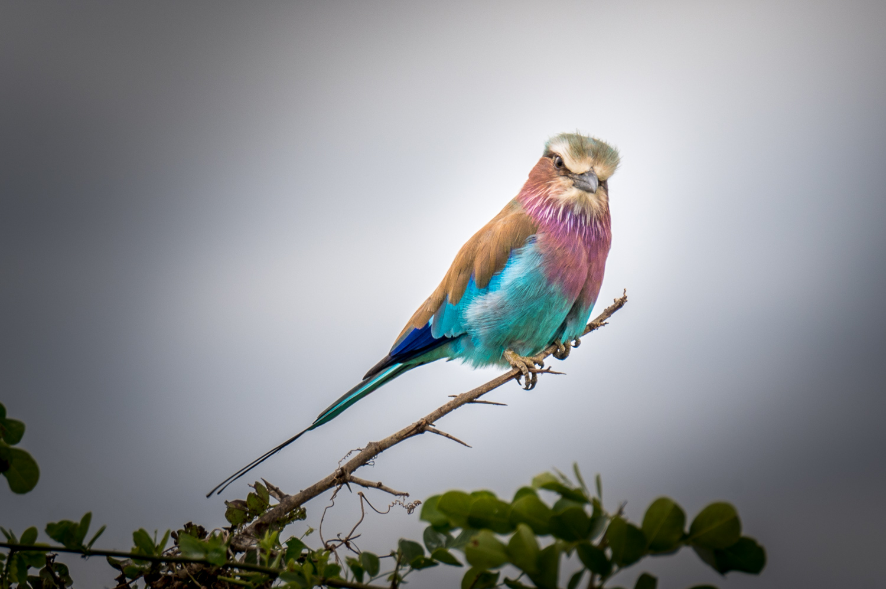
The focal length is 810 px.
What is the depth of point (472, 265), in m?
0.558
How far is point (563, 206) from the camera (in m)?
0.545
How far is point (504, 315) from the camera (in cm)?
53.0
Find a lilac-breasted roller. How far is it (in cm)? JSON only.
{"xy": [511, 278], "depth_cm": 53.2}
